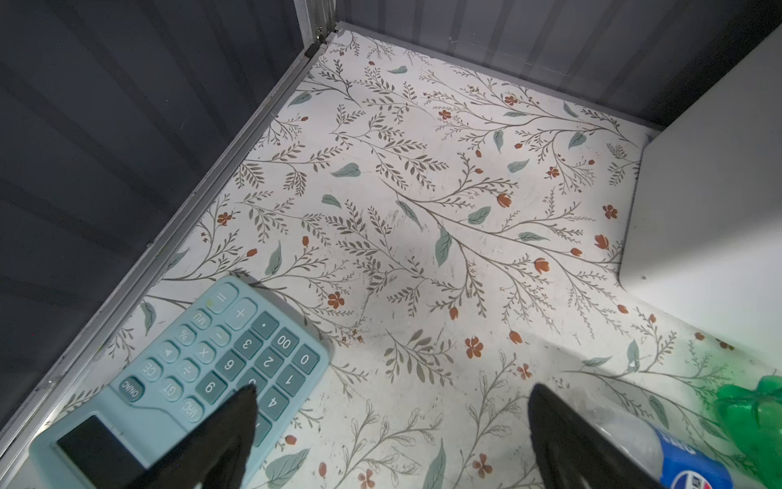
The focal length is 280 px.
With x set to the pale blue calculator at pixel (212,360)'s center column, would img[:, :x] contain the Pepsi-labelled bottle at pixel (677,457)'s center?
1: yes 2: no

2

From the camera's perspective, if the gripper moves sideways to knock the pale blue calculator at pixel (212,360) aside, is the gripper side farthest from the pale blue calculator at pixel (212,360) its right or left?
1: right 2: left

1

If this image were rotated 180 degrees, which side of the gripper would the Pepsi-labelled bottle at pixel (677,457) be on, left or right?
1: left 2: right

1

